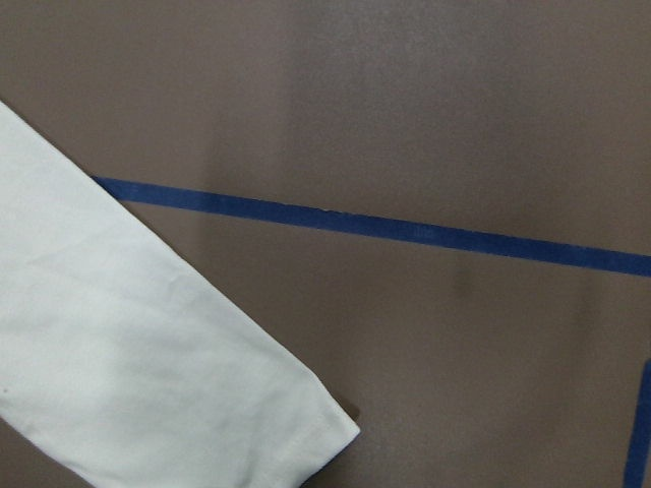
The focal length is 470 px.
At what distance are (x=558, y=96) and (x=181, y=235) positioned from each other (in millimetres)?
197

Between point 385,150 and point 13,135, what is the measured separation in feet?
0.60

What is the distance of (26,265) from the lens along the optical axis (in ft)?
0.76

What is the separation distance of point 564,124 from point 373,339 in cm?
14.0

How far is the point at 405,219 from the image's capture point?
233 mm

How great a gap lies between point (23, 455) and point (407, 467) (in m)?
0.20

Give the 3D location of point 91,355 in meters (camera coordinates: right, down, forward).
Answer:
(-0.117, 0.056, 0.232)

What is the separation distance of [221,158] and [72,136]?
0.247 ft

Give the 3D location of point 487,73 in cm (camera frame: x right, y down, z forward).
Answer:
(7.7, -8.1, 22.6)

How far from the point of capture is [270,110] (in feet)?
0.76

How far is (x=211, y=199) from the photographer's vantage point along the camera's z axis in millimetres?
235

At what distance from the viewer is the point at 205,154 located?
23.5cm

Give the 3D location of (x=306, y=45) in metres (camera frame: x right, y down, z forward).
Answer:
(-0.010, -0.096, 0.229)

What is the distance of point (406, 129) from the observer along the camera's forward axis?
23.0cm

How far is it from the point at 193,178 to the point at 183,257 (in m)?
0.04

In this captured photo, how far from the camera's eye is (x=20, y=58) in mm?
234

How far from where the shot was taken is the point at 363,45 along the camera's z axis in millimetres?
228

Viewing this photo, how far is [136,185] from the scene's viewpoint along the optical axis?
236mm
